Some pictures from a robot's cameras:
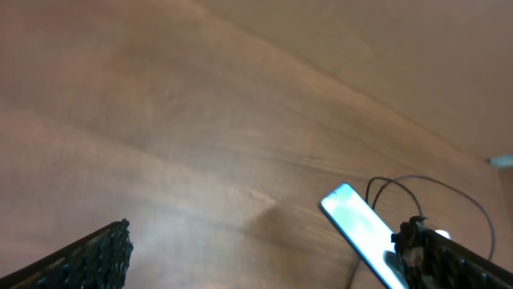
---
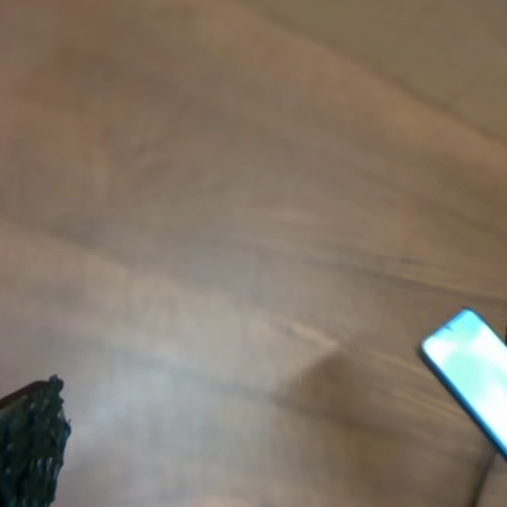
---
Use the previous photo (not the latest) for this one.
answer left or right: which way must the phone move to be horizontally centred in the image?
Left
